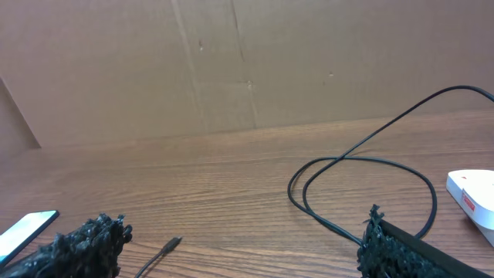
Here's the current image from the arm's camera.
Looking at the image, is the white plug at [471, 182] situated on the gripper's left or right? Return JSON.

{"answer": "right"}

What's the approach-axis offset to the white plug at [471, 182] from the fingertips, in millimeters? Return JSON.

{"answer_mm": 184}

